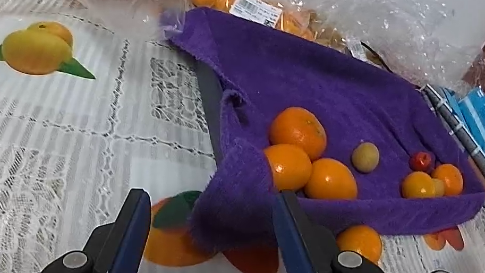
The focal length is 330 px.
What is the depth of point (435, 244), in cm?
23.2
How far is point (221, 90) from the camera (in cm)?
21.0
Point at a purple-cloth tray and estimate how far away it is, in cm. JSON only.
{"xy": [269, 70], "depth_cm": 32.1}
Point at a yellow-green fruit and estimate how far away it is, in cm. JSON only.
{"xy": [32, 51], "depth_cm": 21.2}
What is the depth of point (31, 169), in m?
0.151
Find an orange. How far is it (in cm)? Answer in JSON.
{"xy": [295, 125], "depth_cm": 21.6}
